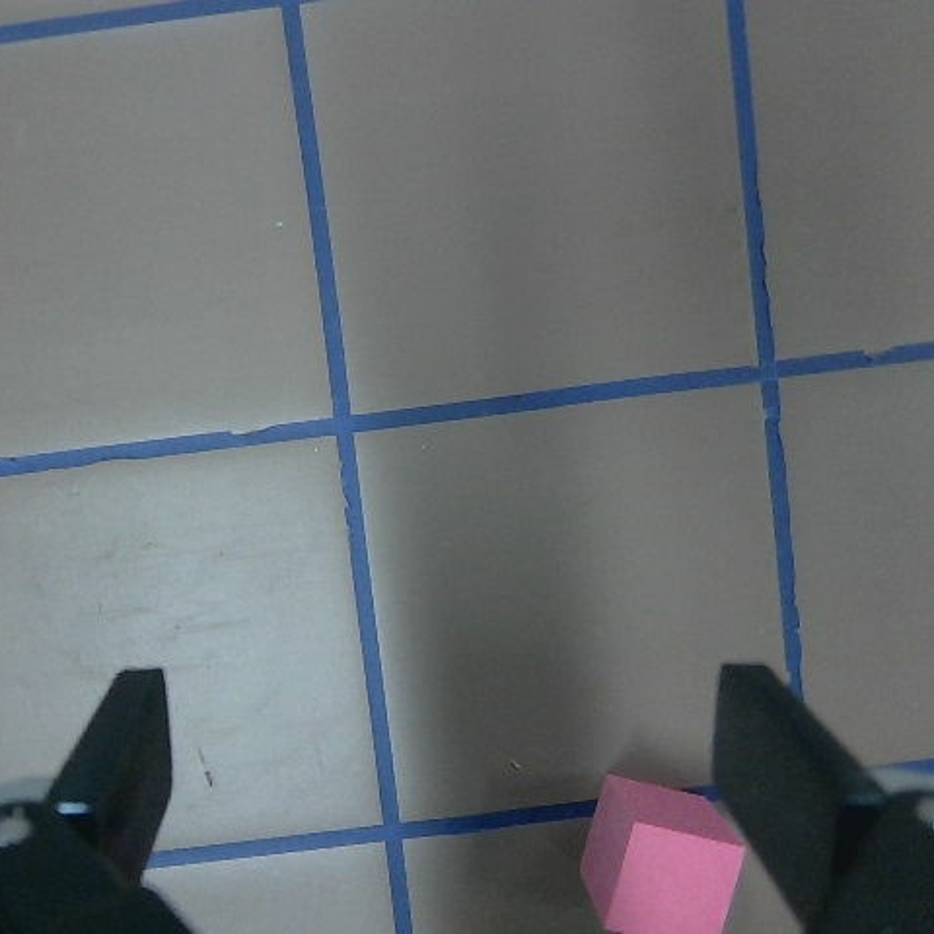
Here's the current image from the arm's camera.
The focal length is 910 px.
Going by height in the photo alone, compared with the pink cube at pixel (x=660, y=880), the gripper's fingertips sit higher.
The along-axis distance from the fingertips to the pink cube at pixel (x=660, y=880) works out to 26.6 centimetres.
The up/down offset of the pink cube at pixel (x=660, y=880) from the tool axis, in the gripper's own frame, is 23.3 centimetres down.
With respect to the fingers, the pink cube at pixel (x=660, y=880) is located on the right.
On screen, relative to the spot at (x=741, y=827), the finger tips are higher.
